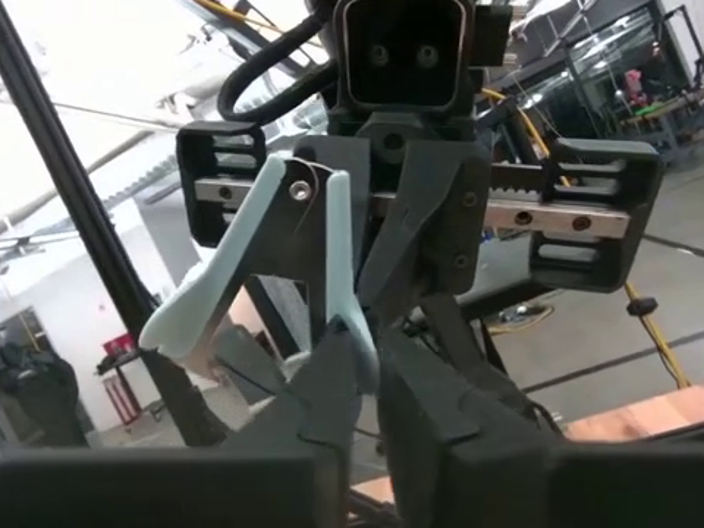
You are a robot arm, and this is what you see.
### What's the camera's distance to pixel (41, 88)? Answer in a sentence.
The camera is 0.59m from pixel (41, 88).

### What's the camera's distance to pixel (453, 159)? Answer in a sentence.
The camera is 0.16m from pixel (453, 159).

### What's the camera's distance to pixel (563, 56)? Answer in a sentence.
The camera is 5.45m from pixel (563, 56).

